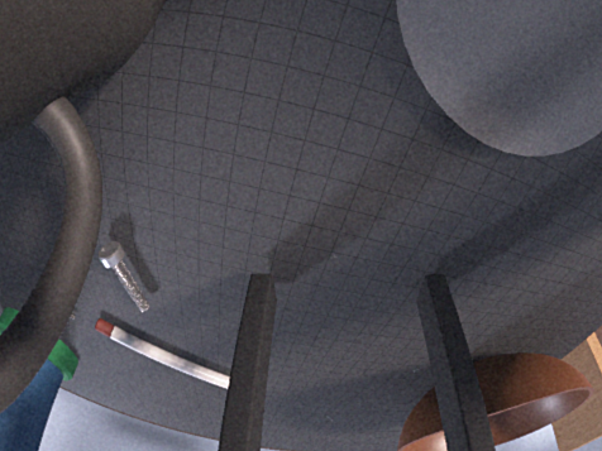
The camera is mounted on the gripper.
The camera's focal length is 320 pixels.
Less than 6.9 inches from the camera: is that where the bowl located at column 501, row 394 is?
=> Yes
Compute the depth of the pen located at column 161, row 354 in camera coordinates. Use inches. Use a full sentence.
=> The depth of the pen located at column 161, row 354 is 7 inches.
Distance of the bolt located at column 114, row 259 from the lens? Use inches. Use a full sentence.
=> The camera depth at the bolt located at column 114, row 259 is 4 inches.
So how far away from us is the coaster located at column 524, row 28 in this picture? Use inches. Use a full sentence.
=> The coaster located at column 524, row 28 sits 2 inches from the camera.
